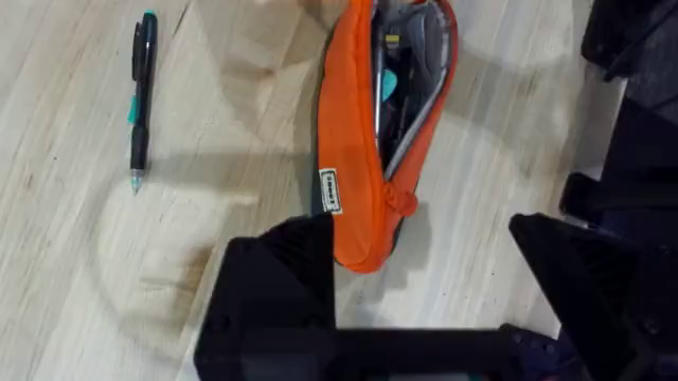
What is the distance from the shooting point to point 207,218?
0.327 meters

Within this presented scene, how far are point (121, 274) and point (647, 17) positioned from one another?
58.4cm

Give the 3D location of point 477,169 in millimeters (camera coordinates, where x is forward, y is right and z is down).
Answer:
(386, 141, -25)

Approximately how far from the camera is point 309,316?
108 mm

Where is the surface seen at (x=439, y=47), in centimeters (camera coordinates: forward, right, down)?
(30.6, 8.2, -11.7)

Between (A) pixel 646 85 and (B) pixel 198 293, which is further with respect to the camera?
(A) pixel 646 85

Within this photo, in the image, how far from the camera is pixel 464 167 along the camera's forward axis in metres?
0.383

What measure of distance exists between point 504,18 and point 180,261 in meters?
0.394

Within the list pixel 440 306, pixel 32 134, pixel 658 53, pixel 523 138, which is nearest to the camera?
pixel 32 134

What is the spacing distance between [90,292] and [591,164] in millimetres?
497

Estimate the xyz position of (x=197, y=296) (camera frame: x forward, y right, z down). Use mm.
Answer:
(323, -116, 86)

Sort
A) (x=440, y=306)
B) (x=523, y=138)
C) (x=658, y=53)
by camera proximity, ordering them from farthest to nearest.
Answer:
(x=658, y=53) > (x=523, y=138) > (x=440, y=306)

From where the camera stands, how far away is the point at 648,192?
339 mm

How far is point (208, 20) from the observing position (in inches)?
13.03

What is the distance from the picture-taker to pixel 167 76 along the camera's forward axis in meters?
0.323

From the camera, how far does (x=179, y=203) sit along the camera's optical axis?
0.322 m

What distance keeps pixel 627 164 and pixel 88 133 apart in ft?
1.750

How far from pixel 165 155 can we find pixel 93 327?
14.8 centimetres

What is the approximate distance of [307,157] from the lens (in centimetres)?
34.8

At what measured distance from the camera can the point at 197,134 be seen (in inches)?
12.86

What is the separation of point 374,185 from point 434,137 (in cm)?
14.2

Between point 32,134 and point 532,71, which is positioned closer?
point 32,134

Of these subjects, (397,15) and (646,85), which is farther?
(646,85)
